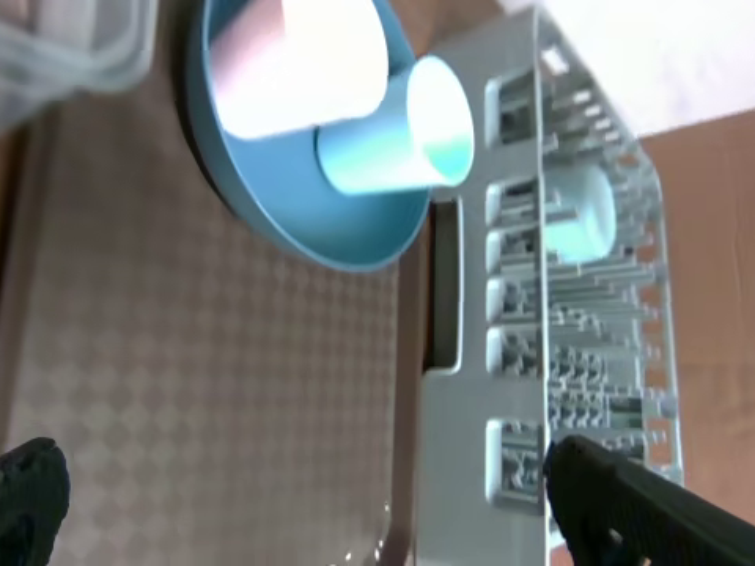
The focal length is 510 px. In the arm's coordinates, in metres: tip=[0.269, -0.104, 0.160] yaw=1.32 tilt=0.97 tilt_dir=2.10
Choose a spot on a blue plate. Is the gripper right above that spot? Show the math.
Blue plate: at (343, 230)
Going straight down, the gripper lands at: (11, 407)
Offset right in the image ≈ 0.190 m
Offset up in the image ≈ 0.110 m
Image right, in the arm's axes = (cos(yaw), sin(yaw)) = (cos(1.32), sin(1.32)) = (0.248, 0.969)
Image up, in the arm's axes = (-sin(yaw), cos(yaw)) = (-0.969, 0.248)
Move = offset right × image right + offset up × image up = 0.190 × (0.248, 0.969) + 0.110 × (-0.969, 0.248) = (-0.059, 0.211) m
Target = tip + move = (0.269, -0.104) + (-0.059, 0.211) = (0.210, 0.107) m
Distance to move = √((-0.059)² + 0.211²) = 0.219 m
Lined up (within 0.02 m)? 0.219 ≥ 0.02, so no
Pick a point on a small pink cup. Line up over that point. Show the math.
Small pink cup: at (298, 55)
Going straight down, the gripper lands at: (11, 407)
Offset right in the image ≈ 0.075 m
Offset up in the image ≈ 0.154 m
Image right, in the arm's axes = (cos(yaw), sin(yaw)) = (cos(1.32), sin(1.32)) = (0.248, 0.969)
Image up, in the arm's axes = (-sin(yaw), cos(yaw)) = (-0.969, 0.248)
Move = offset right × image right + offset up × image up = 0.075 × (0.248, 0.969) + 0.154 × (-0.969, 0.248) = (-0.131, 0.111) m
Target = tip + move = (0.269, -0.104) + (-0.131, 0.111) = (0.138, 0.007) m
Distance to move = √((-0.131)² + 0.111²) = 0.172 m
Lined up before moving (within 0.02 m)? 0.172 ≥ 0.02, so no
